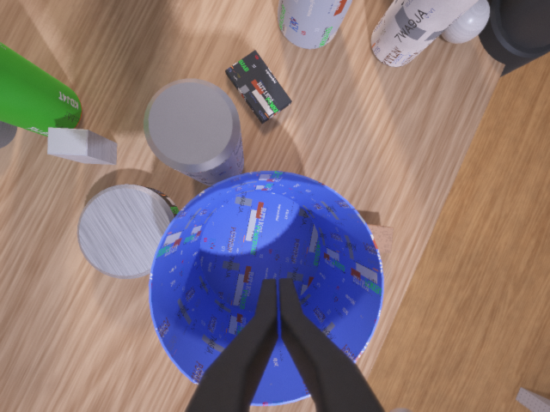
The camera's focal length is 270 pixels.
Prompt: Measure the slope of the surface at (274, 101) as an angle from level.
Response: 0°

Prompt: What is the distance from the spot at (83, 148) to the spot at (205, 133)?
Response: 138 mm

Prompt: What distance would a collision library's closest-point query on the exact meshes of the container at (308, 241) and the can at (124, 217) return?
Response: 16 mm

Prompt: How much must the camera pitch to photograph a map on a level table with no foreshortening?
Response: 5°

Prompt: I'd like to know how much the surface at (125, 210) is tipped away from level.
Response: 0°

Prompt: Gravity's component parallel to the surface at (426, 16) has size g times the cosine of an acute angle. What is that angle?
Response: 0°

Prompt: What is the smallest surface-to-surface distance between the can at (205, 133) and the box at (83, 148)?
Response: 73 mm

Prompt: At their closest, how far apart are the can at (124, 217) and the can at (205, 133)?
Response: 33 mm

